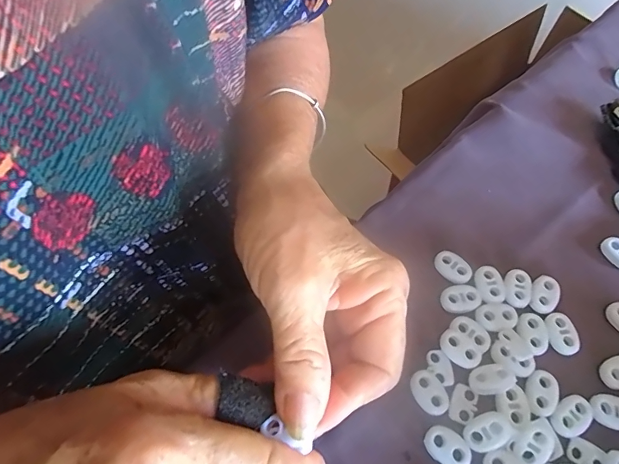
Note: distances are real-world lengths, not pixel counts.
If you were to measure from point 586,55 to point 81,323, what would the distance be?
398 mm

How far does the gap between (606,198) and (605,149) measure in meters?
0.041

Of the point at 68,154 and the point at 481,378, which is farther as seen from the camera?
the point at 481,378

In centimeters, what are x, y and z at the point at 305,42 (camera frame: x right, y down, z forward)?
(-0.2, -12.8, 28.8)

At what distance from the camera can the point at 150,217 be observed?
0.199m

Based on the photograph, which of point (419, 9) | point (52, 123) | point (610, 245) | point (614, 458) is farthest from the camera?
point (419, 9)

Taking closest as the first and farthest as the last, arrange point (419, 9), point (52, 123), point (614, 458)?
point (52, 123), point (614, 458), point (419, 9)

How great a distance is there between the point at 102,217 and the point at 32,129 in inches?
1.87

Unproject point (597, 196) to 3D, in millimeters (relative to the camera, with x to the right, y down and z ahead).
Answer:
(187, -23, 259)

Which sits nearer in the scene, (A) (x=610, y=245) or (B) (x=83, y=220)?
(B) (x=83, y=220)

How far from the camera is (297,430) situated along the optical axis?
15.6 centimetres

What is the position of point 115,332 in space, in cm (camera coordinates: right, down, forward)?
(-10.2, 5.4, 23.1)

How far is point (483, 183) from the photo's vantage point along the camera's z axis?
269 mm

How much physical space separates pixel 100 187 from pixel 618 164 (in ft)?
1.005

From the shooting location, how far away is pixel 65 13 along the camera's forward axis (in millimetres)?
145

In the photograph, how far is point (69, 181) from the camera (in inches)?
6.72

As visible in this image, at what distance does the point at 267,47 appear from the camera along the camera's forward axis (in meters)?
0.272

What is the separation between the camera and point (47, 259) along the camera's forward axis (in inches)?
7.02

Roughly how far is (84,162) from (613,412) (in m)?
0.262

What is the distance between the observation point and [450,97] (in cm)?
78.2

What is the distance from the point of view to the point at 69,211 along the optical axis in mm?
179

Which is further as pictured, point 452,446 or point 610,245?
point 610,245

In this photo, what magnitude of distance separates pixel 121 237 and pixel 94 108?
6.3 centimetres
